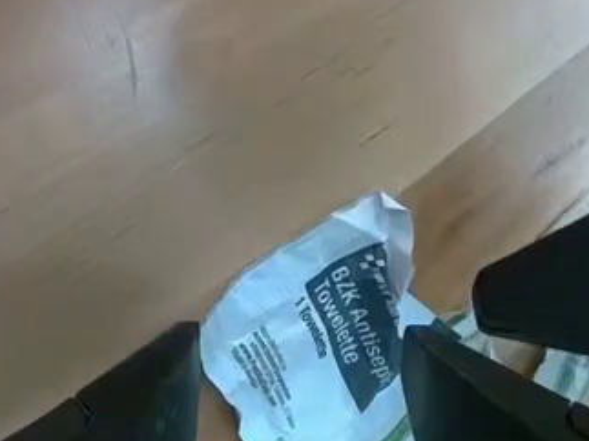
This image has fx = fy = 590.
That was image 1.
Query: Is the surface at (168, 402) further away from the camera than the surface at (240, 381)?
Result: nope
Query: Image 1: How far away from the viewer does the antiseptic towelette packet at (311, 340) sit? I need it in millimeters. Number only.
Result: 115
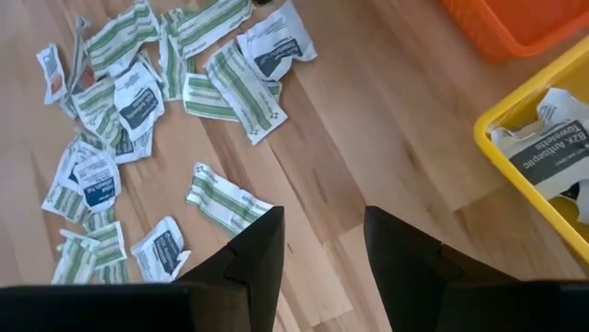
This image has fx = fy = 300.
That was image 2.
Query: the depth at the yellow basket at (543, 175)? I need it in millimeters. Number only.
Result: 162
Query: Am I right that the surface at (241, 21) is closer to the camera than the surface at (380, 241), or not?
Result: nope
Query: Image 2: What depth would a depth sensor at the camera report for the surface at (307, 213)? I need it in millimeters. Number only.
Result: 218
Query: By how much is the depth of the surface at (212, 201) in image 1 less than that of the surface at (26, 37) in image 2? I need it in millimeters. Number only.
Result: 221
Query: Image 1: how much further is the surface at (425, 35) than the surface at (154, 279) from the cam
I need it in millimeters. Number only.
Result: 25
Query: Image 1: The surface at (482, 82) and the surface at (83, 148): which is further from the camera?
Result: surface at (482, 82)
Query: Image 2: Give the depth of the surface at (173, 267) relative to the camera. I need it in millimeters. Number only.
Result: 248
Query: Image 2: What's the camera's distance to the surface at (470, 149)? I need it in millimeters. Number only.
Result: 187
